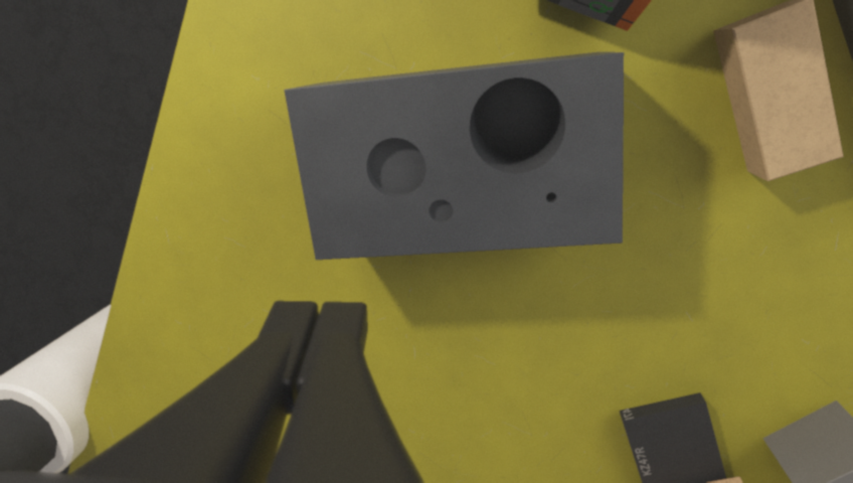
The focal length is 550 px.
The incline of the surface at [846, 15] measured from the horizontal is 90°.
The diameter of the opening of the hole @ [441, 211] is 13 mm.
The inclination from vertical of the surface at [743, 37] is 90°.
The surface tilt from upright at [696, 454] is 90°.
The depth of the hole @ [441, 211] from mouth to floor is 3 mm.
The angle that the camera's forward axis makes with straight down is 21°.
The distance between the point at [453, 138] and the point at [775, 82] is 164 mm.
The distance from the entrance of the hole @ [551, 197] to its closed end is 7 mm.
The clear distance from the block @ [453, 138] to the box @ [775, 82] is 58 mm.
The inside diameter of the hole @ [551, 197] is 5 mm.
